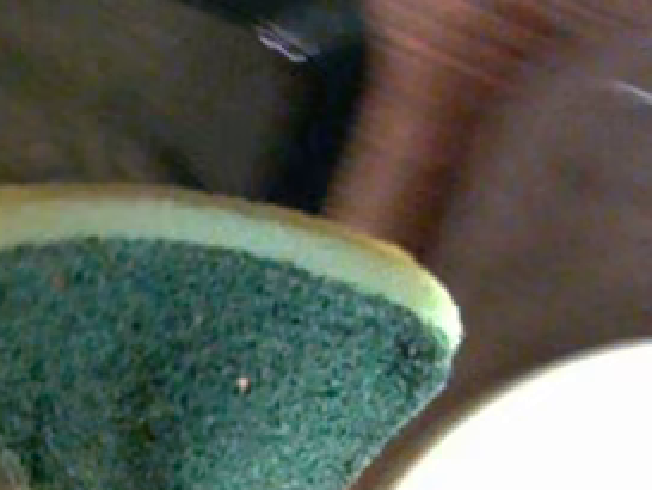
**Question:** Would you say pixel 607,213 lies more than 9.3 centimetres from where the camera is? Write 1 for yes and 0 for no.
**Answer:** 1

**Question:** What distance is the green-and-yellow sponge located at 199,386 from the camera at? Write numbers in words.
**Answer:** Nine centimetres

